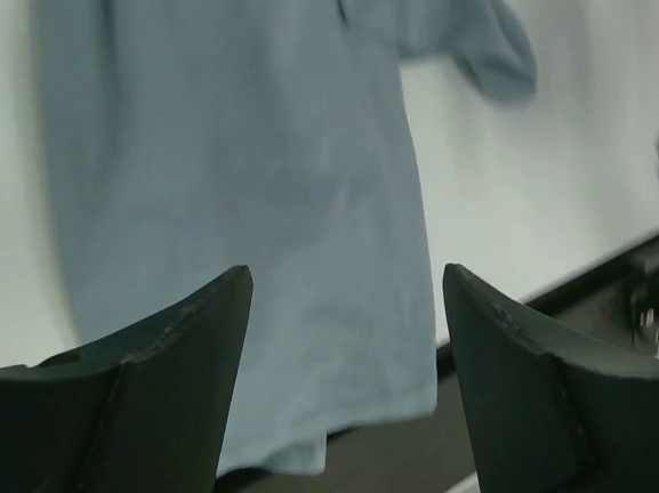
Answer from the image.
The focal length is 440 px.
From where the picture was taken, the blue cloth located at (224, 115) is about 10.6 inches away.
To line up with the blue cloth located at (224, 115), the gripper must shift left.
